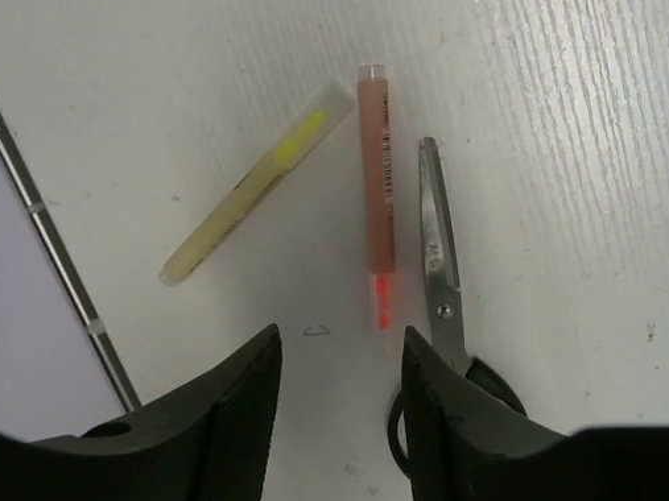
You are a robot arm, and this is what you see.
**So how far away from us is the pale yellowish stick at (x=254, y=186) in this picture? Tell me briefly.**
Roughly 0.223 m.

**Could you estimate how much farther point (x=298, y=226) is from the camera than point (x=539, y=86)? Answer in a sentence.**
It's 0.036 m farther away.

**Do you think point (x=496, y=443) or the thin pink stick at (x=376, y=174) is closer to the camera? Answer in a sentence.**
It looks like point (x=496, y=443) is nearer.

**If I'm looking through this camera, how far away is point (x=440, y=114)? Answer in a sentence.**
I'd say 0.200 m.

